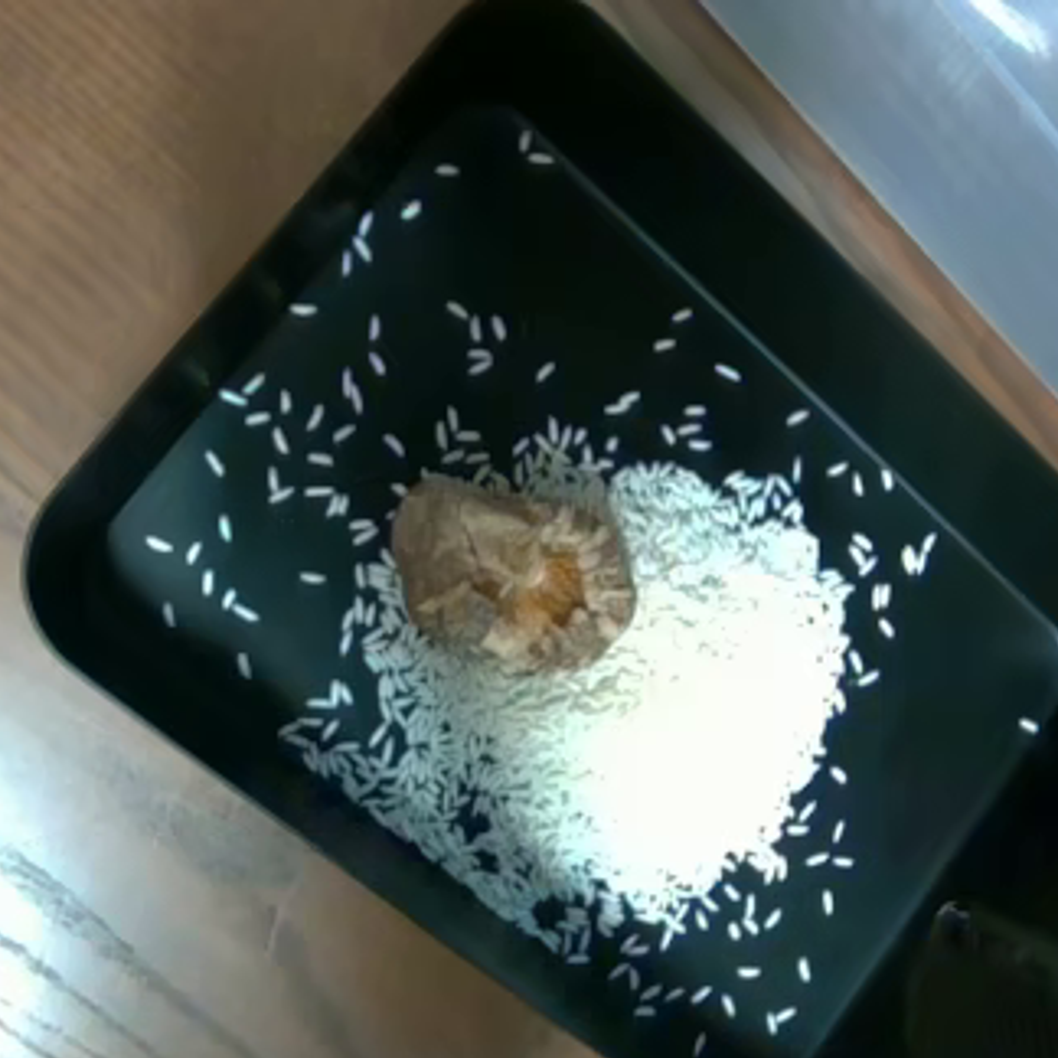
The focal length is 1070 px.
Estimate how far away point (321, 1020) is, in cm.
27.8
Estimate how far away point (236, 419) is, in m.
0.264
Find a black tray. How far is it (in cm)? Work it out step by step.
Location: (599, 223)
Opposite edges: (248, 270), (1024, 916)
Apparent span = √((1024 − 248)² + (916 − 270)²) = 1010 px
Real span ≈ 28.2 cm
Distance = focal length × real span ÷ apparent span = 1070 × 28.2 ÷ 1010 = 29.9 cm
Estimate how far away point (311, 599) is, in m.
0.269
